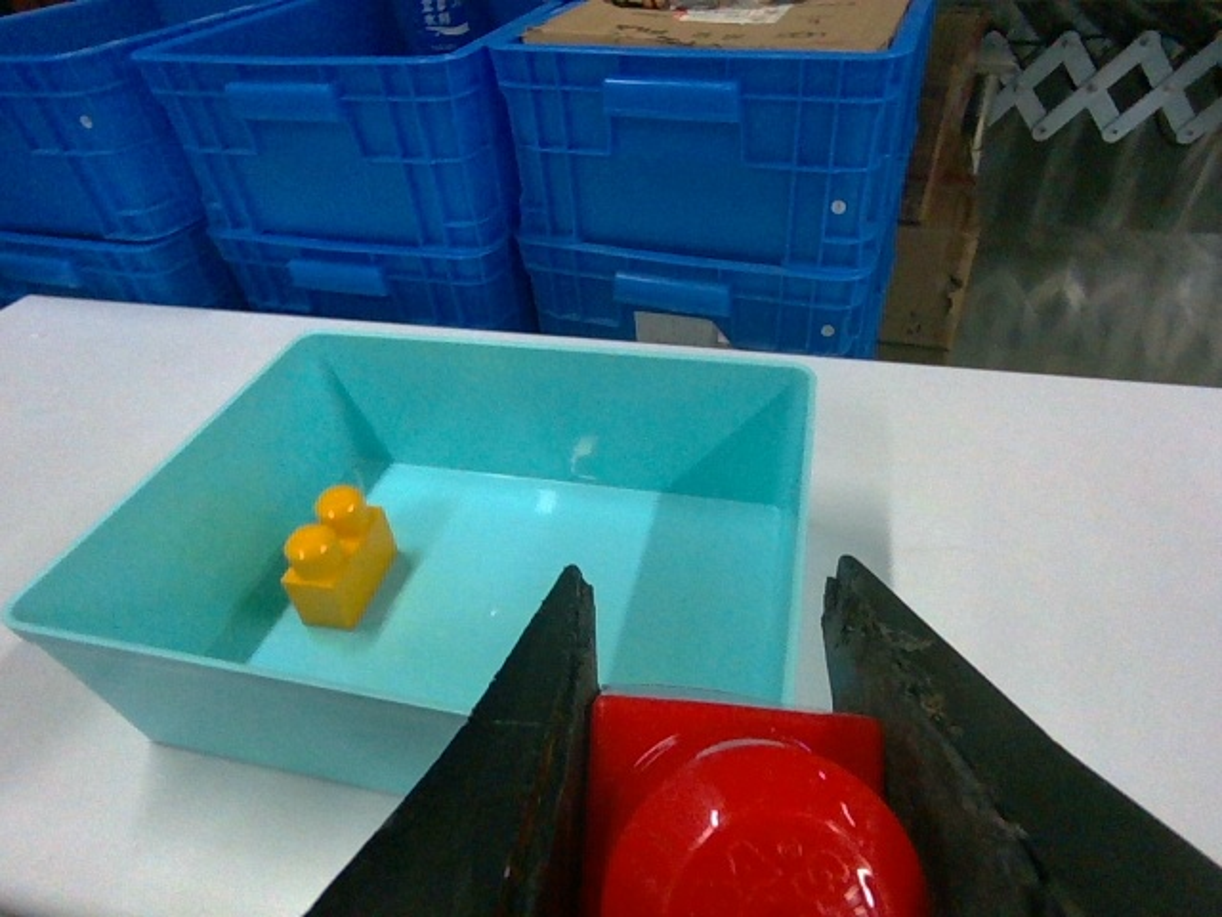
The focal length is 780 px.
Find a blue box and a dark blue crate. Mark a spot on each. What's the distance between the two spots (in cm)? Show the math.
Blue box: at (319, 132), depth ≈ 63.8 cm
Dark blue crate: at (766, 157), depth ≈ 57.0 cm
Offset in the image plane ≈ 36.0 cm
Depth offset = 63.8 − 57.0 = 6.8 cm
Total distance = √(offset in the image plane² + depth offset²) = √(36.0² + 6.8²) = 36.6 cm
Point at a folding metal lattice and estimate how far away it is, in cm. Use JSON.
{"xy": [1093, 81], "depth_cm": 117.8}
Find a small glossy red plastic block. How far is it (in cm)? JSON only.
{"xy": [728, 810], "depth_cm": 6.6}
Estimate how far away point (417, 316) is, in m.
0.73
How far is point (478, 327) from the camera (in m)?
0.73
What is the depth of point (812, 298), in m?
0.62
